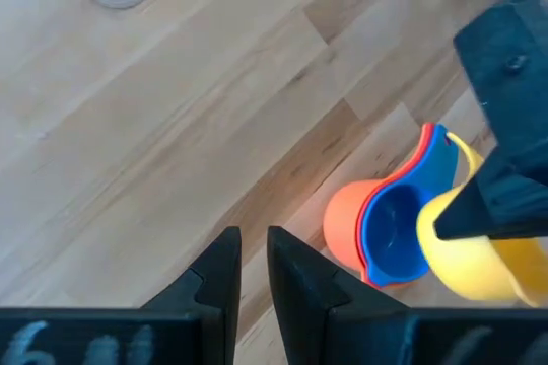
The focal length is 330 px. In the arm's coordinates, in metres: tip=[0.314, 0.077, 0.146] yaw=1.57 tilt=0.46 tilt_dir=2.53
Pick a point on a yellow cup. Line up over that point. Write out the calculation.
Yellow cup: pixel (490, 269)
Spot straight below the gripper: (186, 214)
Offset right in the picture ≈ 0.141 m
Offset up in the picture ≈ -0.025 m
Picture right, in the arm's axes = (cos(yaw), sin(yaw)) = (cos(1.57), sin(1.57)) = (0.001, 1.000)
Picture up, in the arm's axes = (-sin(yaw), cos(yaw)) = (-1.000, 0.001)
Move = offset right × picture right + offset up × picture up = 0.141 × (0.001, 1.000) + (-0.025) × (-1.000, 0.001) = (0.025, 0.141) m
Target = tip + move = (0.314, 0.077) + (0.025, 0.141) = (0.339, 0.218) m
Distance to move = √(0.025² + 0.141²) = 0.143 m
Lined up before moving (within 0.02 m)? 0.143 ≥ 0.02, so no
